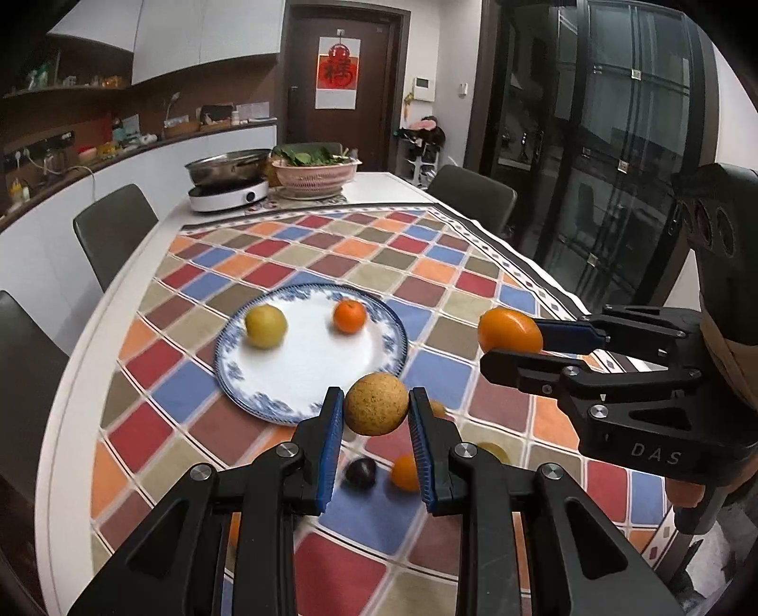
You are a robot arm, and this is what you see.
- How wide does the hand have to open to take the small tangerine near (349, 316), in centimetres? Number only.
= 3.9
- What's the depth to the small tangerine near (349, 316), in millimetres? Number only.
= 328
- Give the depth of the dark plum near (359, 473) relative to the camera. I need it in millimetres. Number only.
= 197
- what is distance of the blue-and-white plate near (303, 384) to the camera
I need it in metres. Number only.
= 0.280
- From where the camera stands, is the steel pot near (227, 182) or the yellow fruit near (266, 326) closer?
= yellow fruit
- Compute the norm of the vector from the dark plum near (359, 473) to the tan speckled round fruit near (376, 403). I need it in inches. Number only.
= 5.0
